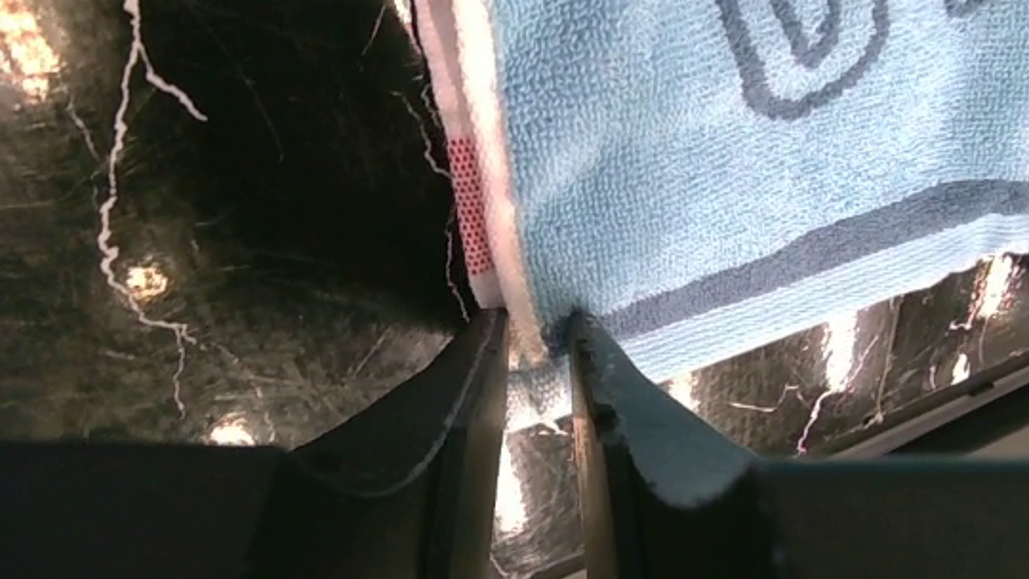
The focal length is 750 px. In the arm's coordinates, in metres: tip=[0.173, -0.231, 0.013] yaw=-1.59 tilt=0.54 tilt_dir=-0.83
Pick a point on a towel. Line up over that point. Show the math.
Towel: pixel (784, 46)
Spot straight below the gripper: (534, 335)
Offset right in the picture ≈ 0.050 m
Offset up in the picture ≈ 0.054 m
Picture right, in the arm's axes = (cos(yaw), sin(yaw)) = (cos(-1.59), sin(-1.59)) = (-0.019, -1.000)
Picture up, in the arm's axes = (-sin(yaw), cos(yaw)) = (1.000, -0.019)
Move = offset right × picture right + offset up × picture up = 0.050 × (-0.019, -1.000) + 0.054 × (1.000, -0.019) = (0.053, -0.051) m
Goal = tip + move = (0.173, -0.231) + (0.053, -0.051) = (0.226, -0.282) m
Length of the move = √(0.053² + (-0.051)²) = 0.074 m
Lined up before moving (within 0.02 m)? 0.074 ≥ 0.02, so no
